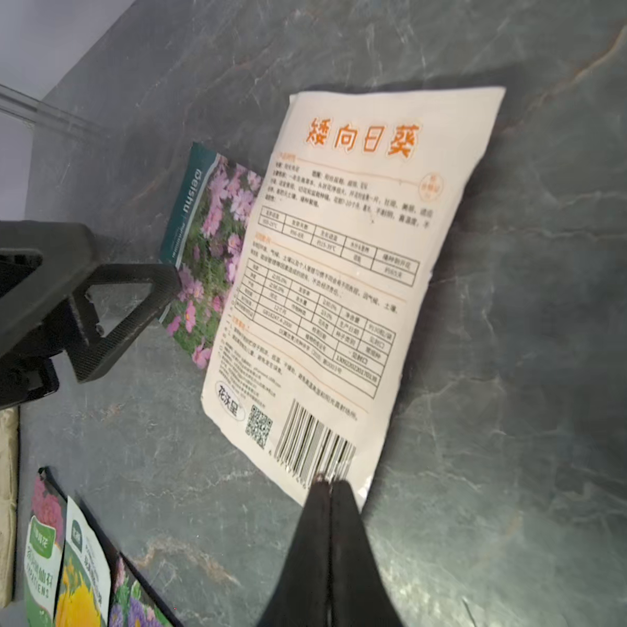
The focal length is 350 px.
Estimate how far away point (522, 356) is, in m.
0.113
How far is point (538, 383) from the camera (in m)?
0.109
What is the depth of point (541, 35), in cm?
11.6
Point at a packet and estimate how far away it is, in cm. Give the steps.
Pixel: (373, 160)
Endpoints: (267, 475), (398, 93)
Size in the image = √((398 − 267)² + (475 − 93)²) = 404 px
Actual size ≈ 17.2 cm
Distance = focal length × actual size / size in the image = 350 × 17.2 / 404 = 14.9 cm
